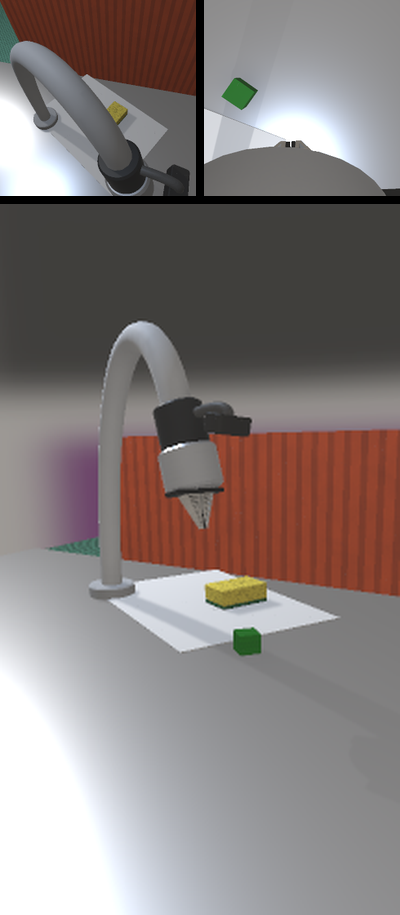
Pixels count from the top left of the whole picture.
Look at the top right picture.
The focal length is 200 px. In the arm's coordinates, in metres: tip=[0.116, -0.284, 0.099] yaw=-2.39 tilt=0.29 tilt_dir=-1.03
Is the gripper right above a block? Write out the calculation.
Block: at (239, 93)
Where the gripper would land: (292, 102)
Offset right in the image: about -0.069 m
Offset up in the image: about 0.019 m
Image right, in the arm's axes = (cos(yaw), sin(yaw)) = (cos(-2.39), sin(-2.39)) = (-0.731, -0.683)
Image up, in the arm's axes = (-sin(yaw), cos(yaw)) = (0.683, -0.731)
Move = offset right * image right + offset up * image up = -0.069 * (-0.731, -0.683) + 0.019 * (0.683, -0.731) = (0.063, 0.033) m
Target = tip + move = (0.116, -0.284) + (0.063, 0.033) = (0.179, -0.251) m
Distance to move = sqrt(0.063^2 + 0.033^2) = 0.071 m
Lined up (within 0.02 m)? 0.071 >= 0.02, so no
